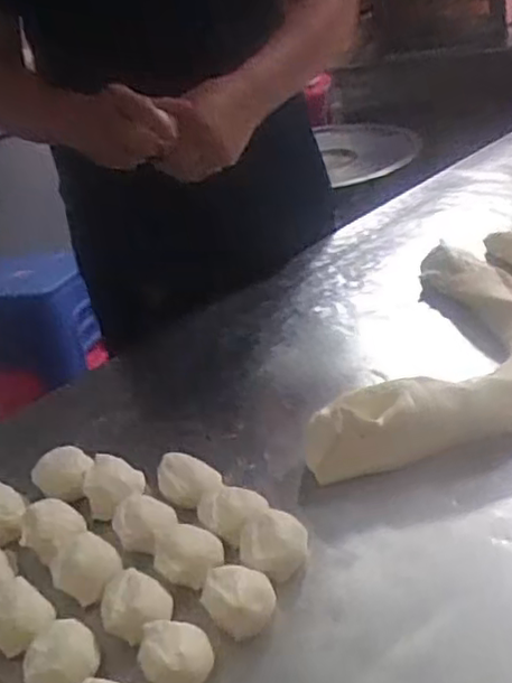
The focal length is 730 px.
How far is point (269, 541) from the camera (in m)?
0.553
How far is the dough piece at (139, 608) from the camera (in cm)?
54.1
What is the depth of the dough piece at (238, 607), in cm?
53.5
